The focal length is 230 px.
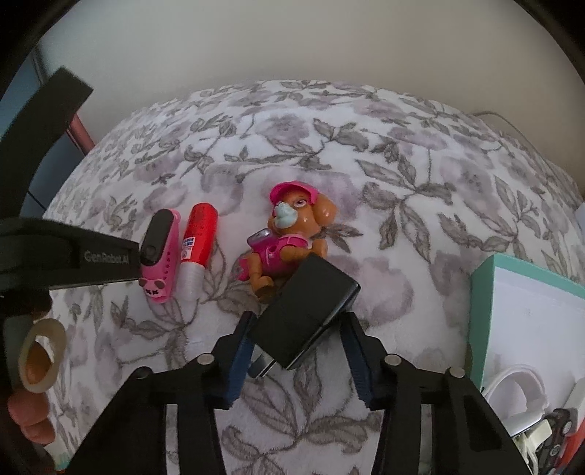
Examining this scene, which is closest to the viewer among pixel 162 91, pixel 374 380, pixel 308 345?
pixel 374 380

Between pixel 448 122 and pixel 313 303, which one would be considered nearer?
pixel 313 303

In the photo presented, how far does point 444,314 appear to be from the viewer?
11.7cm

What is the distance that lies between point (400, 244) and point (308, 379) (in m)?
0.10

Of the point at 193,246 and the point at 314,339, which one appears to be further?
the point at 193,246

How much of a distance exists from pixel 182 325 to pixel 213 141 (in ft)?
0.68

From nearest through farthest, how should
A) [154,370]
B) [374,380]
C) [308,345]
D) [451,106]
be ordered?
[374,380] < [308,345] < [154,370] < [451,106]

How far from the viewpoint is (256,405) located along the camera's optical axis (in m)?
0.11

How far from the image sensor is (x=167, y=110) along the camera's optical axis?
37.0 cm

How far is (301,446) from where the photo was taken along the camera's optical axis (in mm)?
94

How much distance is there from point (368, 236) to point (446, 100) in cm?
34.3

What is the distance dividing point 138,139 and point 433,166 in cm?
49.6

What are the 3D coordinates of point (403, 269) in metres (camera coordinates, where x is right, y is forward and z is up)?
(0.069, 0.135, -0.008)

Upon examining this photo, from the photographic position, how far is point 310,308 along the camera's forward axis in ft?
0.32

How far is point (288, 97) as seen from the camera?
27.7 centimetres

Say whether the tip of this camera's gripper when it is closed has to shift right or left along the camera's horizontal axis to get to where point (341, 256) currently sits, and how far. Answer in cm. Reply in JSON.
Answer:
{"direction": "right", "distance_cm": 2.8}

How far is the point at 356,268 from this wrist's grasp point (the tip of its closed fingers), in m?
0.05

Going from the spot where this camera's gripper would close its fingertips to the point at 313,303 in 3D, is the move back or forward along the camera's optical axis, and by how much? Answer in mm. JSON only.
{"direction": "back", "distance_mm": 31}

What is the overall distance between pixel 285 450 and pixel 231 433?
0.03 m

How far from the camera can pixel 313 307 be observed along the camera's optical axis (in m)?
0.10

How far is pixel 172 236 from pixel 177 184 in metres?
0.11

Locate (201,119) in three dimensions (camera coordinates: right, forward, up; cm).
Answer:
(-15.3, 28.9, 22.2)

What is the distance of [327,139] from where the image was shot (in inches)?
8.15

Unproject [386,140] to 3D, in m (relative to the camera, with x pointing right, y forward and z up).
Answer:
(0.091, 0.193, 0.119)

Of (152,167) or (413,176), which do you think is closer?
(413,176)

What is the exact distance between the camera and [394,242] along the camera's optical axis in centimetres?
14.4

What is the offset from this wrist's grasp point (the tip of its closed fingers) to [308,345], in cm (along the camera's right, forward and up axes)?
(0.4, -3.5, -0.2)
